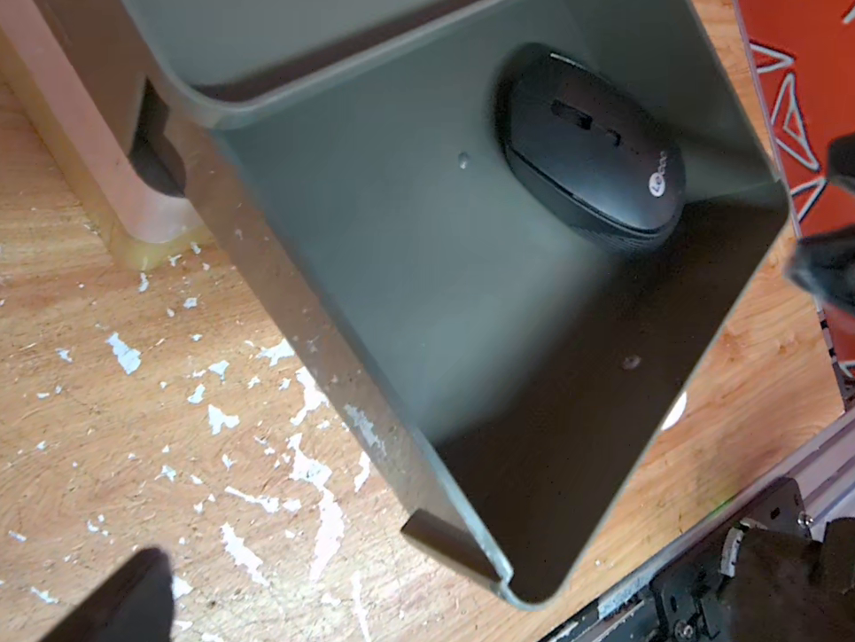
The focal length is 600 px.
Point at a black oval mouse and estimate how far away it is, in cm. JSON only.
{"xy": [592, 155], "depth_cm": 24.2}
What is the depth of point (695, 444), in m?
0.50
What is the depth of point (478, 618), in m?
0.37
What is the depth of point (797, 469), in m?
0.57
